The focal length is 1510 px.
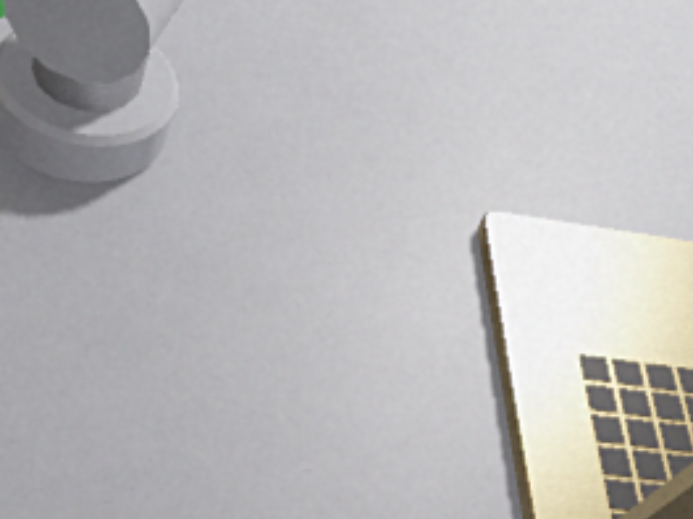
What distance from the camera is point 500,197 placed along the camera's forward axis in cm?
87.8

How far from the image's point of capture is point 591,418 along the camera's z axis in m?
0.771

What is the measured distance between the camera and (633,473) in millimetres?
756

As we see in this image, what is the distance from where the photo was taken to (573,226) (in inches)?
33.91

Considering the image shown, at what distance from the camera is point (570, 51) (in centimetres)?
99.1

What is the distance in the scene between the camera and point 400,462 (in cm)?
73.6

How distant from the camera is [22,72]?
2.580 ft

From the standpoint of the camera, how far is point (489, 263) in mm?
826
